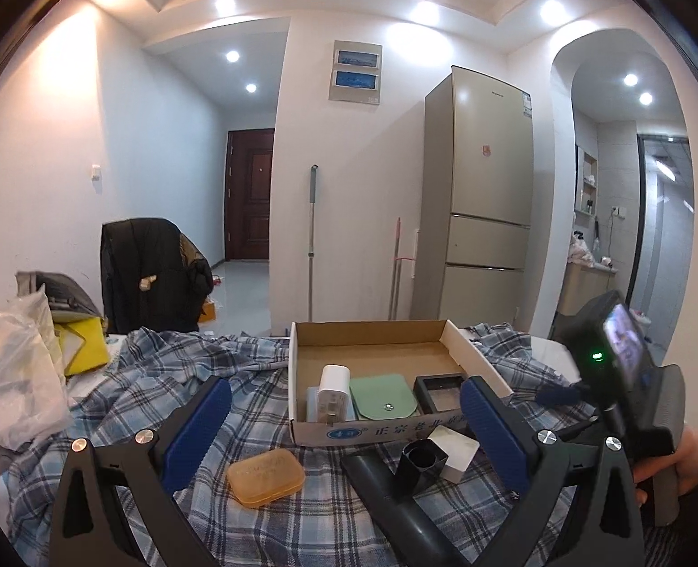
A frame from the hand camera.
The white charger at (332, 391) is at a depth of 0.218 m.
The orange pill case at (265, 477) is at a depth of 0.169 m.
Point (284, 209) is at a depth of 1.627 m.
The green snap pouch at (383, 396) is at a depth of 0.295 m.
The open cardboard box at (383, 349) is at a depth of 0.397 m.
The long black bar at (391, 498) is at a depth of 0.163 m.
